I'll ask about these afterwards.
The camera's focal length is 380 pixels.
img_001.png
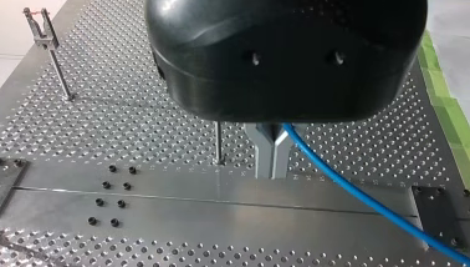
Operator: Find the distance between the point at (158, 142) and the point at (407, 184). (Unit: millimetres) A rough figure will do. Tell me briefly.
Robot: Approximately 391 millimetres.
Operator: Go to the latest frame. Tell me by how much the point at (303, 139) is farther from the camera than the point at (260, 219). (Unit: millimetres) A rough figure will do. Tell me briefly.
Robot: The point at (303, 139) is 109 millimetres farther back.
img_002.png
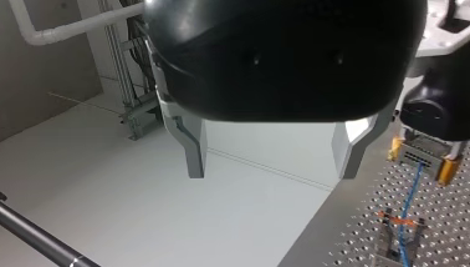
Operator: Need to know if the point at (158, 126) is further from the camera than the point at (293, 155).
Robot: Yes.
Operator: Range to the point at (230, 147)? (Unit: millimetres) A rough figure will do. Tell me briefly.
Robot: I'd say 1900 millimetres.
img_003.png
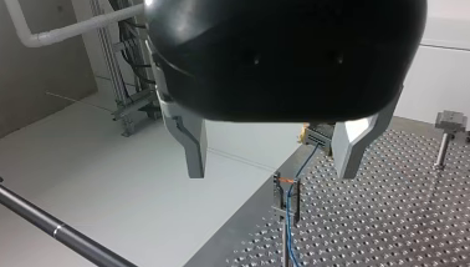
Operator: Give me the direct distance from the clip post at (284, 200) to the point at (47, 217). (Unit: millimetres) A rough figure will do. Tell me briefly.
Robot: Approximately 462 millimetres.
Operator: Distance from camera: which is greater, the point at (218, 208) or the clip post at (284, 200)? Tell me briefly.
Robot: It's the point at (218, 208).
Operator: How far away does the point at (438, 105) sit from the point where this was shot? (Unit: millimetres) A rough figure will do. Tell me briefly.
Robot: It's roughly 1235 millimetres from the lens.
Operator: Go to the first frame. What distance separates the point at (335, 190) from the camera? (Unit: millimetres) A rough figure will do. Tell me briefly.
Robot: 556 millimetres.
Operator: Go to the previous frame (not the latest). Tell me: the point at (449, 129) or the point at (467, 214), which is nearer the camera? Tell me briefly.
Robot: I'd say the point at (449, 129).
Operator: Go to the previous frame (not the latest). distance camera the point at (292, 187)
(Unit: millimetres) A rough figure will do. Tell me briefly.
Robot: It's roughly 1687 millimetres from the lens.
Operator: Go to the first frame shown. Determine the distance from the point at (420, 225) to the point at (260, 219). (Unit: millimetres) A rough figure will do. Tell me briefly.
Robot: Looks like 222 millimetres.
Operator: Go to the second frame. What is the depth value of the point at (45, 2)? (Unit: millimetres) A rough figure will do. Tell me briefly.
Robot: About 2283 millimetres from the camera.
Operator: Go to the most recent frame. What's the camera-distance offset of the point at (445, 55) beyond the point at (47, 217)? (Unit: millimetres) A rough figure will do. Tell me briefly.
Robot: My estimate is 482 millimetres.
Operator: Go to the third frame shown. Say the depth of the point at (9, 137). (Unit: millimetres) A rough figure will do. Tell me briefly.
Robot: Roughly 2399 millimetres from the viewpoint.
